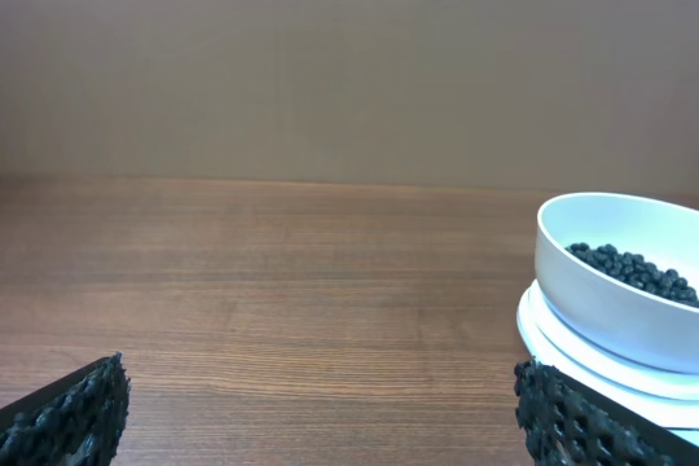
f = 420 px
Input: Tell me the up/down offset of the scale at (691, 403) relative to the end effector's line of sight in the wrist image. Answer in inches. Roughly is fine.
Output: Down by 6 inches
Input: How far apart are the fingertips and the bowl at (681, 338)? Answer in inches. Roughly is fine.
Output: Approximately 10 inches
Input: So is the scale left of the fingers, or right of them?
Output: Right
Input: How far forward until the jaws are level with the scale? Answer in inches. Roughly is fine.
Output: Approximately 5 inches
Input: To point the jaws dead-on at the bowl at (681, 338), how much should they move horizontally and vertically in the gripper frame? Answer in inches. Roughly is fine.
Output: Right by 8 inches; down by 3 inches
